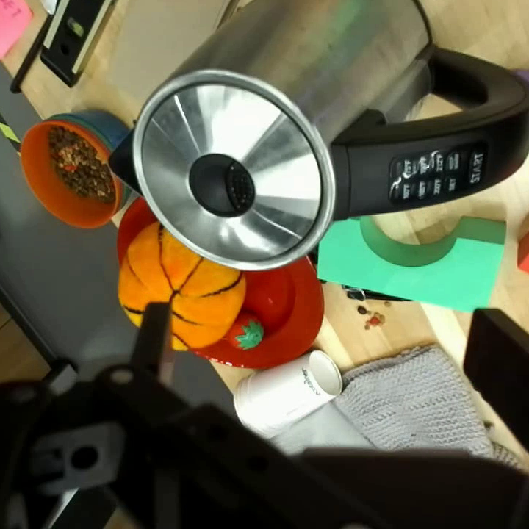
Before I do anything, I need to know how wide the lid @ (233, 164) is. (Unit: cm) -> 11.3
Who is nearer to the camera, the red plate @ (285, 291) or the lid @ (233, 164)? -> lid
Tell me: the round orange toy @ (167, 274) or the black handle @ (413, 164), which is nearer the camera? -> black handle
